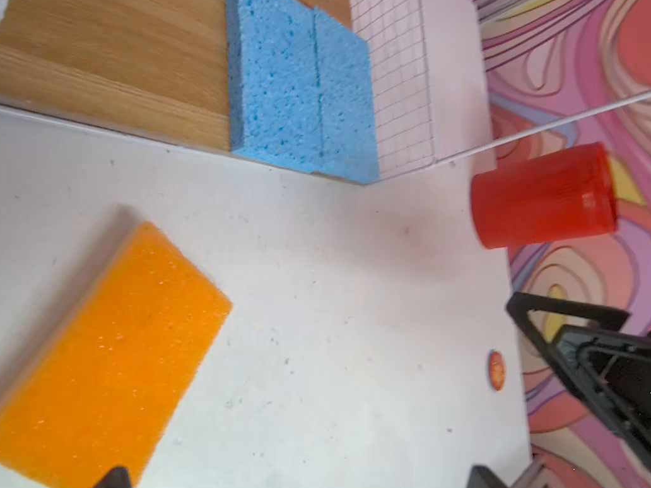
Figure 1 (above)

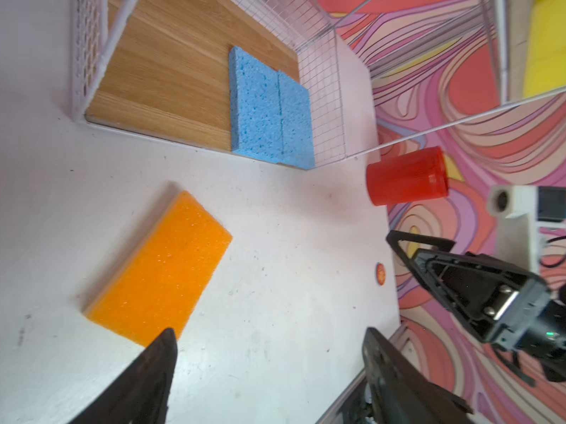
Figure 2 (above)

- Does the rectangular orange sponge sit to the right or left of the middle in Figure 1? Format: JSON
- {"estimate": "left"}
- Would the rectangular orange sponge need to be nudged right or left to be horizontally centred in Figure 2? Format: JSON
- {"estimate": "right"}
